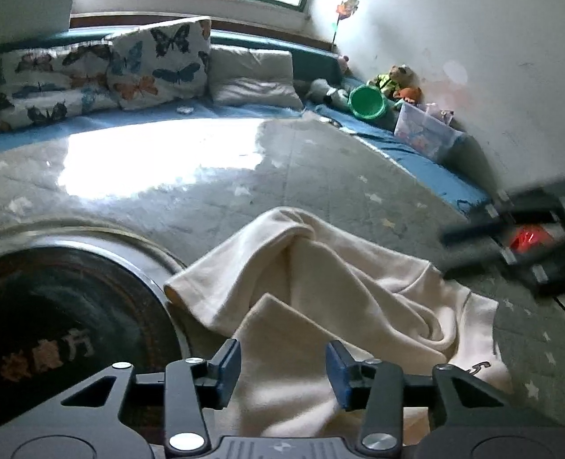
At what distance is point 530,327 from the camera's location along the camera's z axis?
305mm

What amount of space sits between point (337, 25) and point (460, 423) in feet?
9.409

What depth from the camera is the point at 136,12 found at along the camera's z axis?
64.10 inches

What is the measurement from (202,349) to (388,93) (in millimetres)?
2257

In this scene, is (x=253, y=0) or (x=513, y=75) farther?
(x=253, y=0)

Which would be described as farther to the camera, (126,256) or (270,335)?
(126,256)

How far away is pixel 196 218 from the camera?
12.07 inches

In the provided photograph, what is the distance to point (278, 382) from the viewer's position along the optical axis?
6.10 inches

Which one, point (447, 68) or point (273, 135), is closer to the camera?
point (273, 135)

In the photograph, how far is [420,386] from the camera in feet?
0.266

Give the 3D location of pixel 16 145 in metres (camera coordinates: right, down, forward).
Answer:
(-0.985, -0.350, 0.900)

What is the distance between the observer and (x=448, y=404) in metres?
0.065

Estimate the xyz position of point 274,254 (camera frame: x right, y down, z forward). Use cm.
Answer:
(-0.5, 1.6, 21.7)

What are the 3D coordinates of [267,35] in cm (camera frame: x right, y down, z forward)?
(-11.4, -147.6, 217.5)

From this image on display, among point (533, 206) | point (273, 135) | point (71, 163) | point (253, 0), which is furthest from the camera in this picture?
point (253, 0)

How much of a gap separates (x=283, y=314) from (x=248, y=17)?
282.9 cm

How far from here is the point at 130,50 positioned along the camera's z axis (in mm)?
1331

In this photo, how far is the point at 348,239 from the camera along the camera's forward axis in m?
0.310

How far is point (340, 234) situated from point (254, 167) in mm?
167

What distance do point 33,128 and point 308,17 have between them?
8.329ft

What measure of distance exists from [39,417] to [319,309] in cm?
17.7

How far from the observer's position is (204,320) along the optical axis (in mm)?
198

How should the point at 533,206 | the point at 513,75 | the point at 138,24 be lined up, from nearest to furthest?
the point at 533,206
the point at 513,75
the point at 138,24
